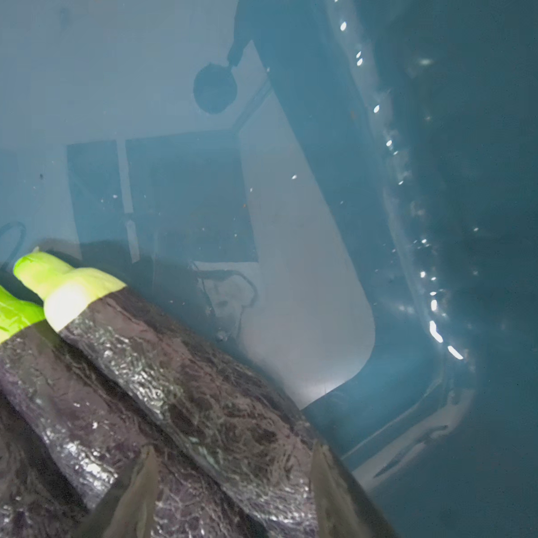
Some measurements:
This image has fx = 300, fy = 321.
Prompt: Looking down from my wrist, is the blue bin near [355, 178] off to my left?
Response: no

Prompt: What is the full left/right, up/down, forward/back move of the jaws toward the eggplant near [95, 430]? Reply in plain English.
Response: 0.046 metres to the left, 0.003 metres up and 0.007 metres forward in the gripper frame.

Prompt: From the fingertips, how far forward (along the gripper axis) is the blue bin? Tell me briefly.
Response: Around 0.092 metres forward.

